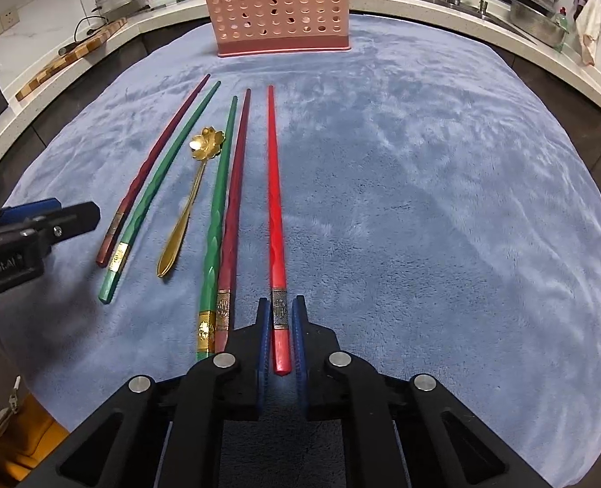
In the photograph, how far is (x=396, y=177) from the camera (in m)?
0.16

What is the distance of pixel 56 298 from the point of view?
0.428 feet

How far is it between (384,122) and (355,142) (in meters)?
0.04

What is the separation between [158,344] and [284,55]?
0.34 metres

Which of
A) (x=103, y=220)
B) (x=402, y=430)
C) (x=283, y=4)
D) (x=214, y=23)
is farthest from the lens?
(x=214, y=23)

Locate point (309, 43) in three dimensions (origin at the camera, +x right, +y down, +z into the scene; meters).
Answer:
(0.016, -0.259, 0.286)

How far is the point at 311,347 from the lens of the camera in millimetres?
88

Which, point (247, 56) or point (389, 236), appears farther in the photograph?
point (247, 56)

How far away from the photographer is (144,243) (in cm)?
15.0

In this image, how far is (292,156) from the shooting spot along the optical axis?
0.18m

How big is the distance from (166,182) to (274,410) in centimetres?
16.0

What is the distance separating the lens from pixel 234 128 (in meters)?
0.20

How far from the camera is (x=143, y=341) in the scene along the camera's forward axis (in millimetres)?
118

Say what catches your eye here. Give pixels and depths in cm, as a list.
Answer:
- dark red chopstick (236,189): 16.1 cm
- gold spoon (192,189): 17.0 cm
- green chopstick (219,207): 15.5 cm
- bright red chopstick (273,189): 16.1 cm
- pink perforated holder (281,2): 23.6 cm
- grey-blue cloth (436,207): 14.9 cm

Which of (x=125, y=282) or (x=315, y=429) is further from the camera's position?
(x=125, y=282)

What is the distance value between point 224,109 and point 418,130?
16.6 cm

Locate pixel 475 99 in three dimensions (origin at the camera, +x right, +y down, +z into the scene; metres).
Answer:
(0.186, -0.149, 0.214)

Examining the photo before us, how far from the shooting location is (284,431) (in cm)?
9.6
